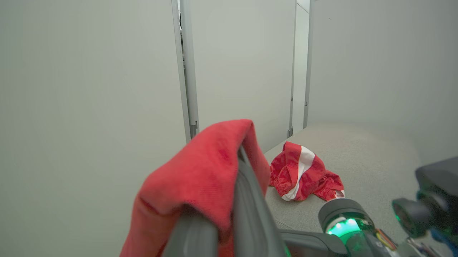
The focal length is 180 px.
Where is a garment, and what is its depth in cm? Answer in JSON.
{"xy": [301, 177], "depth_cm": 45.9}
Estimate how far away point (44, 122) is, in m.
0.398
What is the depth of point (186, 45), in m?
0.673
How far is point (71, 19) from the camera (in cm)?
40.7
